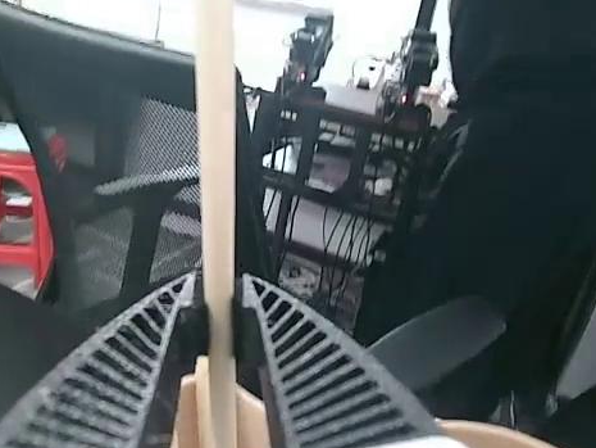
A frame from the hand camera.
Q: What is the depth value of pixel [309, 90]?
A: 128.3 cm
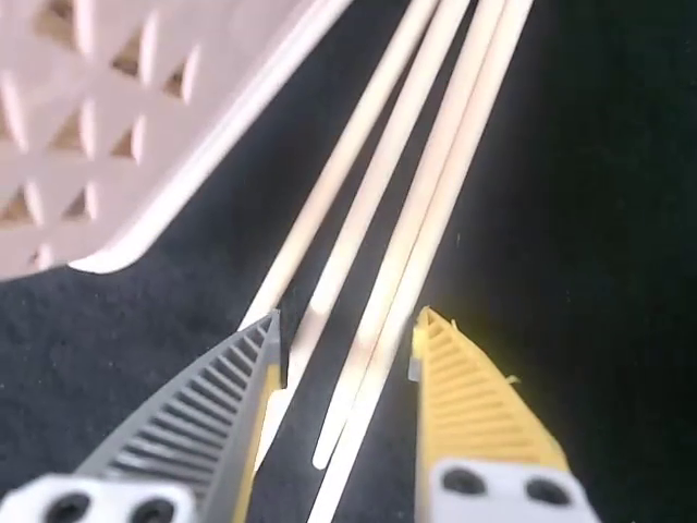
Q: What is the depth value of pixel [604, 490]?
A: 12.5 cm
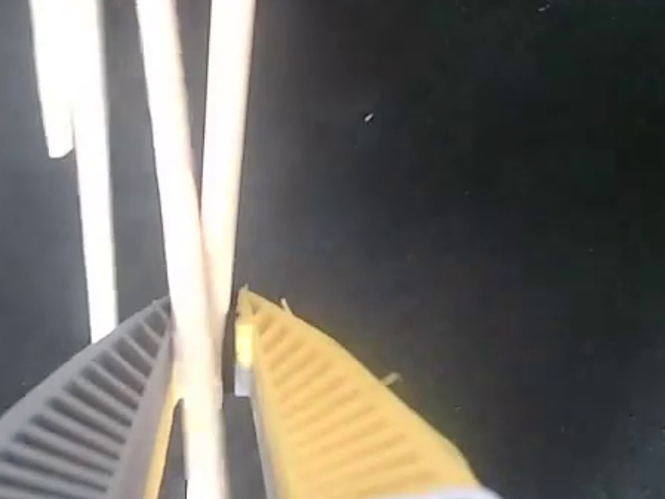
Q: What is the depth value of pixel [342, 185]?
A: 16.5 cm
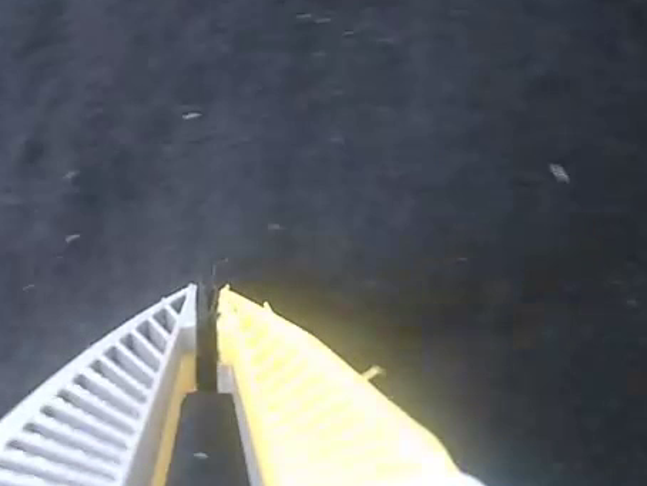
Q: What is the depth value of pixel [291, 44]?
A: 13.7 cm
